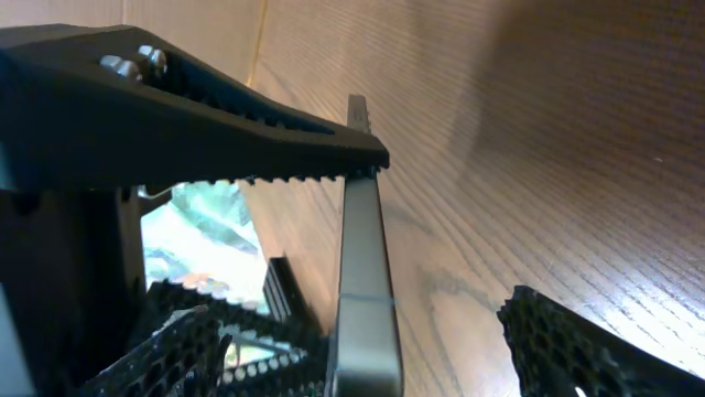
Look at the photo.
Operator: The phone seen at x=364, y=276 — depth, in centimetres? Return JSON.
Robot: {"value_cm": 6.2}
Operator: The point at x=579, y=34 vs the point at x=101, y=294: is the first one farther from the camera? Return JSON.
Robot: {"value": true}
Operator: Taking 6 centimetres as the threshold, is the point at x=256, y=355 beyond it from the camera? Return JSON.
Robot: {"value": true}
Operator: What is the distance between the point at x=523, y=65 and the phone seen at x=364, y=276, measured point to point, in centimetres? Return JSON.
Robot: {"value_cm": 17.6}
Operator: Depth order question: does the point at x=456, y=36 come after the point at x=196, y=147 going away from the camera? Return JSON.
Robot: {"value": true}
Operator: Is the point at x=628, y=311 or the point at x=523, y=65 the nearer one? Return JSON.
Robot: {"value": "point at x=628, y=311"}
